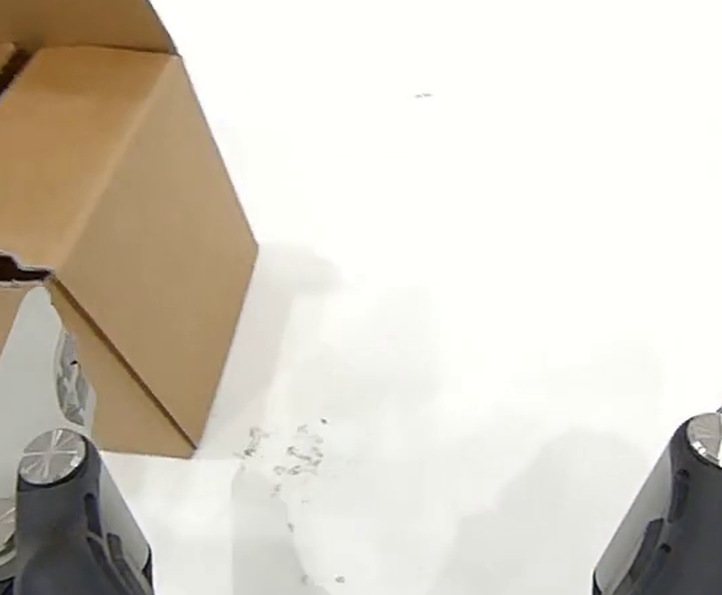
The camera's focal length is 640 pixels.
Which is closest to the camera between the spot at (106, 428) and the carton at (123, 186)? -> carton at (123, 186)
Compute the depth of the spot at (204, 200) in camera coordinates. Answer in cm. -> 18.5
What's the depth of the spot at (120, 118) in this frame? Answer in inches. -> 5.9
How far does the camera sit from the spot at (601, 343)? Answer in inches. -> 7.4
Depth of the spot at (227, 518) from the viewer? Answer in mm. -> 177
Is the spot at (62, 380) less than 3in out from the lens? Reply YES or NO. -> NO
